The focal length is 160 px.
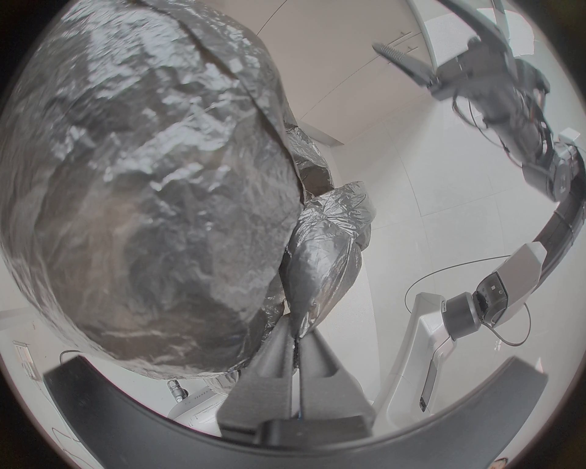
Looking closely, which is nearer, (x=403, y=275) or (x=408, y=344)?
(x=408, y=344)

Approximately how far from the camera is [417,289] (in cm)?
69.6

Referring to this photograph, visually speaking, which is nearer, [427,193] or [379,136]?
[427,193]

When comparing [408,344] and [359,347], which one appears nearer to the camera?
[408,344]

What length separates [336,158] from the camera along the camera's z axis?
39.32 inches

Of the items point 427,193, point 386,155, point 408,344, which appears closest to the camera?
point 408,344

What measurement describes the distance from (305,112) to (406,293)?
1076 millimetres

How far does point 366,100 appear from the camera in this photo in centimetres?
56.5

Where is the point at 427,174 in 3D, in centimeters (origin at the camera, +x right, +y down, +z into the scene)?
(66.5, -30.0, 60.7)

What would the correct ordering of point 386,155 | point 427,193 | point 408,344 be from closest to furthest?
point 408,344, point 427,193, point 386,155

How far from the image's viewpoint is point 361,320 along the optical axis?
811mm

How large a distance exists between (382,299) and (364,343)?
0.972 ft

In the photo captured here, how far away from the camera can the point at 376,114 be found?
2.154 ft

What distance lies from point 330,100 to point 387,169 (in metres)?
0.47

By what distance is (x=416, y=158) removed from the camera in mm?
630

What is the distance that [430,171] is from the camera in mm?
593

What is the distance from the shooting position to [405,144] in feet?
2.15

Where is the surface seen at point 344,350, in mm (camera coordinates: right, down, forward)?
(262, 595, 682)

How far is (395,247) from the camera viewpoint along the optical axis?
782 millimetres

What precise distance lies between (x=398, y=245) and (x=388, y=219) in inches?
5.94

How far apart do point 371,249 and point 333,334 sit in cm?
52.7

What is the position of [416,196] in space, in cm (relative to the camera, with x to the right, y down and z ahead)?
(62.7, -19.6, 66.7)

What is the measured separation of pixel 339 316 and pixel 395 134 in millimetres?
1012
